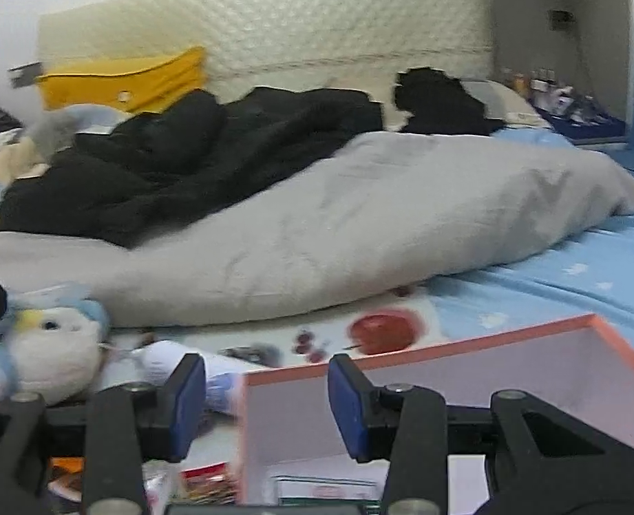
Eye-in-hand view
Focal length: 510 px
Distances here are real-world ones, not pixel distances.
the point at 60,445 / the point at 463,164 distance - 32.9 inches
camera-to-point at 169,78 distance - 66.6 inches
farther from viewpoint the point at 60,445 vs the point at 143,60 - The point at 143,60
